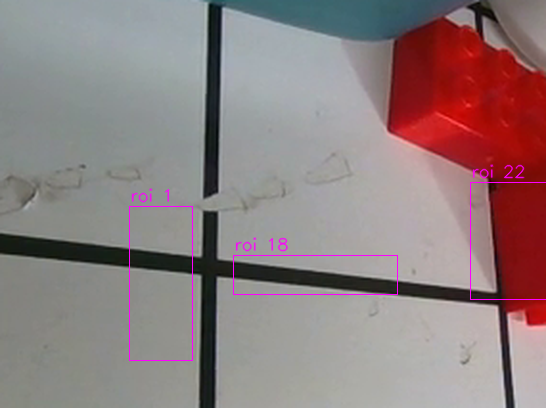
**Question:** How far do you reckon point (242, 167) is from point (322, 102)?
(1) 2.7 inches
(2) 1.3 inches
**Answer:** (2) 1.3 inches

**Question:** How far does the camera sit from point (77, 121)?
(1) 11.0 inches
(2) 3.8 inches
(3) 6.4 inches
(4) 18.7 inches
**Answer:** (3) 6.4 inches

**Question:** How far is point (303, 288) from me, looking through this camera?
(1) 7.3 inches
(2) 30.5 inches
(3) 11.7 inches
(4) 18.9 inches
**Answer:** (1) 7.3 inches

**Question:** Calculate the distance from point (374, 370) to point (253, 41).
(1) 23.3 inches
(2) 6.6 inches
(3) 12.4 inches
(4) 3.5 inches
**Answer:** (4) 3.5 inches

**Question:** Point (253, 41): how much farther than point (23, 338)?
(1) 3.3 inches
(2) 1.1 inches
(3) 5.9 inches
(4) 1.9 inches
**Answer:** (4) 1.9 inches

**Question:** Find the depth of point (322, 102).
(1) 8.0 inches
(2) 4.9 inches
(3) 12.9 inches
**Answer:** (1) 8.0 inches

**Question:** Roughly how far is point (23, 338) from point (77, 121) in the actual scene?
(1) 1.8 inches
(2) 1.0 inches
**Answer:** (1) 1.8 inches

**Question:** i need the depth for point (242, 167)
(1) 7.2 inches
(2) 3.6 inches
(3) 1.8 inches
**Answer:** (1) 7.2 inches

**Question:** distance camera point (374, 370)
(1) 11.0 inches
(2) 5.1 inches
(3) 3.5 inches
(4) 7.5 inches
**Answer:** (4) 7.5 inches

